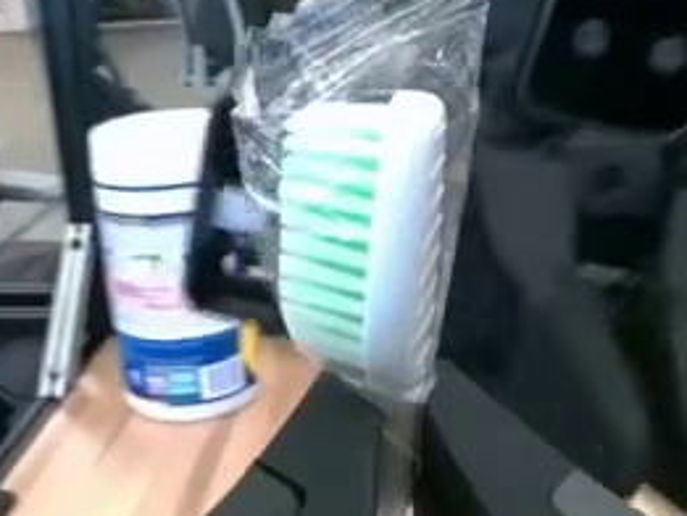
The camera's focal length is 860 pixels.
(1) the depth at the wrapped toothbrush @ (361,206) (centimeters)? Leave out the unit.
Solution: 8.5
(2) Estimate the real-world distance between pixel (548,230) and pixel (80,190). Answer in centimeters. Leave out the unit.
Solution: 60.6
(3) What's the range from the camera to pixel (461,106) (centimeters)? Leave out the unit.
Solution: 9.4
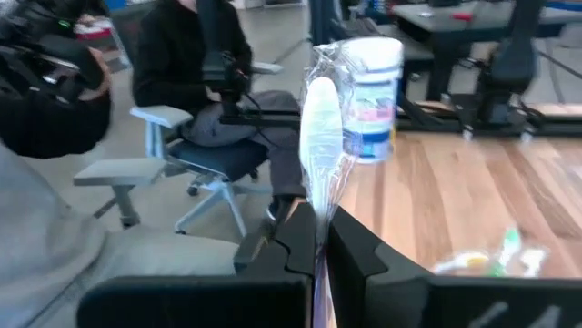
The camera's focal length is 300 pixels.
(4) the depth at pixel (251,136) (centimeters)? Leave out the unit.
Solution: 134.2
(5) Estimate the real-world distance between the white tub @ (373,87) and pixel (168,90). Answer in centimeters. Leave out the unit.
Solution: 90.3
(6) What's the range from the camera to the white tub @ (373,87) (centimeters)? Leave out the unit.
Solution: 48.9
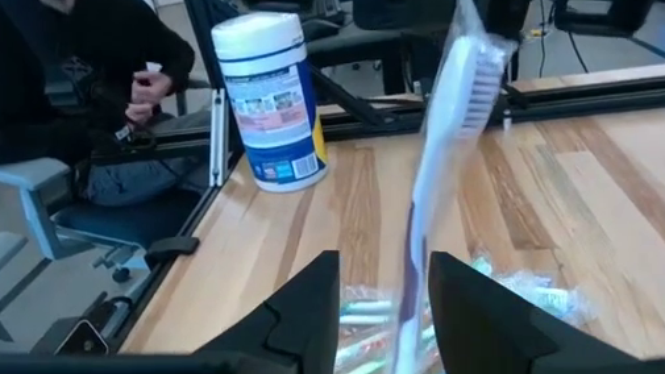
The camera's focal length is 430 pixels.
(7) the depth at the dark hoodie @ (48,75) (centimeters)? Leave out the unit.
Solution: 66.5
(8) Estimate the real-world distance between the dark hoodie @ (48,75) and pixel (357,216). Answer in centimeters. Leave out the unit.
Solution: 53.4
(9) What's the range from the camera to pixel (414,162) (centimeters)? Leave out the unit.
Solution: 59.3
